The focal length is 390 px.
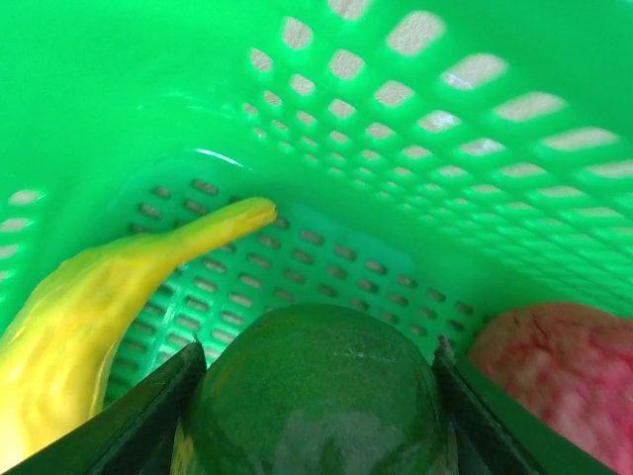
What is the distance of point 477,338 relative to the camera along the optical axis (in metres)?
0.123

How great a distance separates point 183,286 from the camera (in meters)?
0.117

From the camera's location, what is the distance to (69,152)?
0.278 feet

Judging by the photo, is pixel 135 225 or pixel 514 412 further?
pixel 135 225

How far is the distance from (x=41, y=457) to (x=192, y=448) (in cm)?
2.5

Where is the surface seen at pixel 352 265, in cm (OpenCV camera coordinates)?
(1.2, 1.0, 12.5)

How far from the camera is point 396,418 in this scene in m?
0.073

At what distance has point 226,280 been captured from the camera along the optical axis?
0.119 m

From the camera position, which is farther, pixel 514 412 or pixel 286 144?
pixel 286 144

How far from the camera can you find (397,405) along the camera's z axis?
7.4 cm

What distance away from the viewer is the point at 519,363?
0.095 metres

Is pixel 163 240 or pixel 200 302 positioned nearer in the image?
pixel 163 240

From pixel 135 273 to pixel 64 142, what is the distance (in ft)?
0.106

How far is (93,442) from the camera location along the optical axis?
5.8cm

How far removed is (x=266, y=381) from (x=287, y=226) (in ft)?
0.183

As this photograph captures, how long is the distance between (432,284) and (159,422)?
9.2 centimetres

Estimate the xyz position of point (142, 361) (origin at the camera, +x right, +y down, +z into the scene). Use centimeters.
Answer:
(-5.3, 3.9, 11.9)

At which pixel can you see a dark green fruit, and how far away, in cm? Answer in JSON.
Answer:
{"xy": [311, 416], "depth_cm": 6.8}
